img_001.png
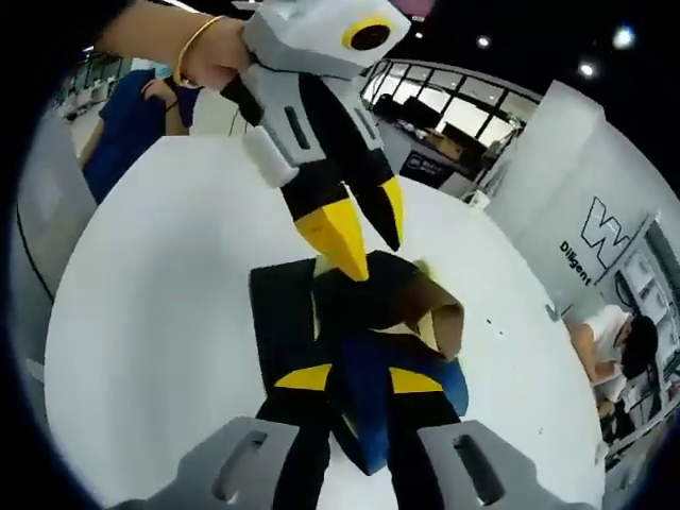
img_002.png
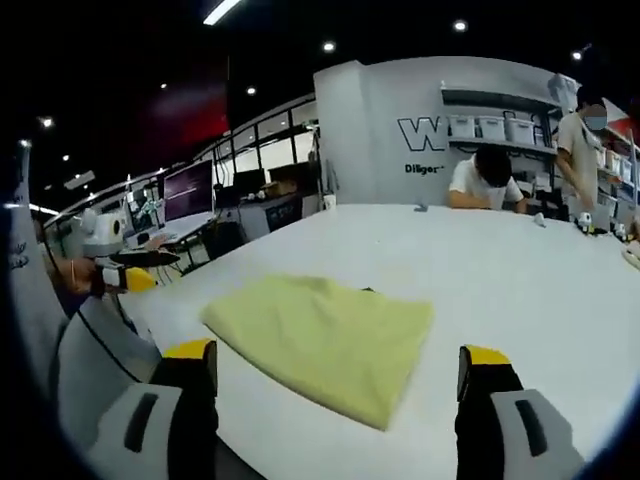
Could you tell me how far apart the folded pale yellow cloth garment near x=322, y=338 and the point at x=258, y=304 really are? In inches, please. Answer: 6 in
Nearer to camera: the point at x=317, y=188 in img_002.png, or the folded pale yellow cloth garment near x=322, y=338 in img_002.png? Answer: the folded pale yellow cloth garment near x=322, y=338 in img_002.png
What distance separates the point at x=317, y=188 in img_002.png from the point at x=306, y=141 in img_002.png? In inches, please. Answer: 56 in
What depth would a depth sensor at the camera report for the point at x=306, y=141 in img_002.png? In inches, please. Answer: 140 in
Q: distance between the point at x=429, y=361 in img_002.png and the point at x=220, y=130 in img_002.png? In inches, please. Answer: 34 in
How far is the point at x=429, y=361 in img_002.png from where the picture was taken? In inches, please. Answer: 8 in
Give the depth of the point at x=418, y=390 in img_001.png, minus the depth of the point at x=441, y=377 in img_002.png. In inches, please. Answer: -4 in
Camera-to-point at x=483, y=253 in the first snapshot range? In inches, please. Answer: 20 in
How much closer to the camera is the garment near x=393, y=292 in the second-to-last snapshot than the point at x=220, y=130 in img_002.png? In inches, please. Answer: 18 in
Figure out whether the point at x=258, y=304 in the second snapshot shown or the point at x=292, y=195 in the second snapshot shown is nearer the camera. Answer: the point at x=258, y=304 in the second snapshot shown
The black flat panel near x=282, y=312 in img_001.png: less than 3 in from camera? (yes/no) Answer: no
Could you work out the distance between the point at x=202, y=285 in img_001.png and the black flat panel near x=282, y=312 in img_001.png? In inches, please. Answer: 3 in
